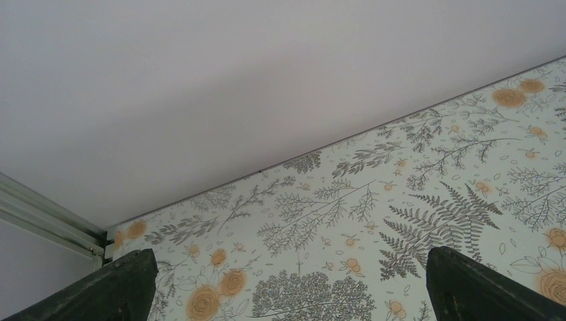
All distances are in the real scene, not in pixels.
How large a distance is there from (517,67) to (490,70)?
0.168 ft

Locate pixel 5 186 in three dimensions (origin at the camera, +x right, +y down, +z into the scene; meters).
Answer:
(-0.321, 0.031, 0.330)

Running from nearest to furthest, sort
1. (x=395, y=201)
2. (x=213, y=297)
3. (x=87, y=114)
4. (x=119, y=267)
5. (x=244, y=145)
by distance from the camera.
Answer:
(x=119, y=267)
(x=87, y=114)
(x=213, y=297)
(x=395, y=201)
(x=244, y=145)

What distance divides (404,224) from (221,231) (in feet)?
0.753

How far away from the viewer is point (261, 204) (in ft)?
1.298

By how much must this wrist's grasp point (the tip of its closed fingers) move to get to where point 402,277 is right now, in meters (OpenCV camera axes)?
(0.123, 0.090, 0.208)

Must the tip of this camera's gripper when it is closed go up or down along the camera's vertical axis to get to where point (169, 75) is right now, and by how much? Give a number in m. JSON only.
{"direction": "up", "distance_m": 0.123}

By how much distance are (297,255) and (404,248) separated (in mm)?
122

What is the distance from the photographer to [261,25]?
290 millimetres

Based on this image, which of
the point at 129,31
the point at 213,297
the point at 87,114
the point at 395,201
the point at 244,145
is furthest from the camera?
the point at 244,145

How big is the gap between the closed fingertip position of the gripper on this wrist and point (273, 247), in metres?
0.270

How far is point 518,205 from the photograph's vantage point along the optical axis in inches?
12.62

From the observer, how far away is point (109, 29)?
0.257m

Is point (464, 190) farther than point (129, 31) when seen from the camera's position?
Yes

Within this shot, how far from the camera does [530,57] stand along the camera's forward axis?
0.426m

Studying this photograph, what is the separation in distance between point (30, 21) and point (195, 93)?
5.76 inches

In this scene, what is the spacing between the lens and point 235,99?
34.5 cm

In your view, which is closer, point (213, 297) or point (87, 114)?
point (87, 114)

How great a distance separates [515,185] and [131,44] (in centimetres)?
44.2

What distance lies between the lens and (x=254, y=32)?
0.294m

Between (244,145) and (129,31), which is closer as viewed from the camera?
(129,31)

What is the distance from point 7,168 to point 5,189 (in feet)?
0.080

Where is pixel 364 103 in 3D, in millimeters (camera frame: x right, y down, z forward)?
(112, -78, 404)

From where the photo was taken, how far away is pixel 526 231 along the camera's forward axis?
0.996 ft

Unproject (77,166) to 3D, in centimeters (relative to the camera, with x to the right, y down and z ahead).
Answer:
(-25.4, 0.9, 35.1)

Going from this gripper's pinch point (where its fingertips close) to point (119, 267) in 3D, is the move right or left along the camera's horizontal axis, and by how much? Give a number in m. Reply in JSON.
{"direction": "left", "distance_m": 0.047}

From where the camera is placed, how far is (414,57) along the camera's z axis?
0.369 meters
